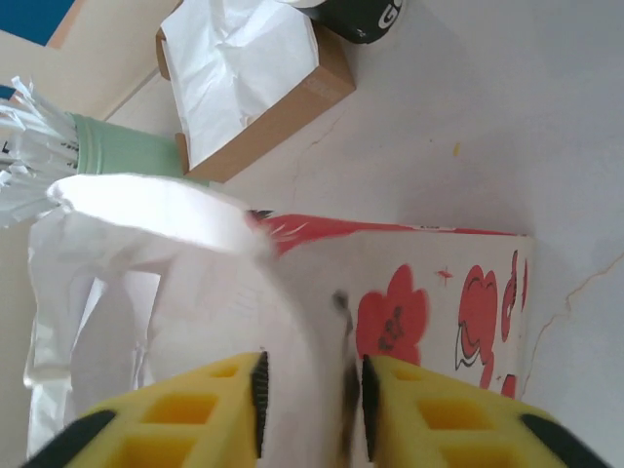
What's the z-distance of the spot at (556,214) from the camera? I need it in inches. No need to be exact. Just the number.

10

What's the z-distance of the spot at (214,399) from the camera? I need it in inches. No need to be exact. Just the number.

3

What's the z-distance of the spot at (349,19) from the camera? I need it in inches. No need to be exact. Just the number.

12

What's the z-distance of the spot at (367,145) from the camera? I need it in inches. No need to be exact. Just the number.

14

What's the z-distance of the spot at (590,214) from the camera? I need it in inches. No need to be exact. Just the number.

10

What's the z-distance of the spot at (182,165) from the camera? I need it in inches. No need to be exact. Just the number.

17

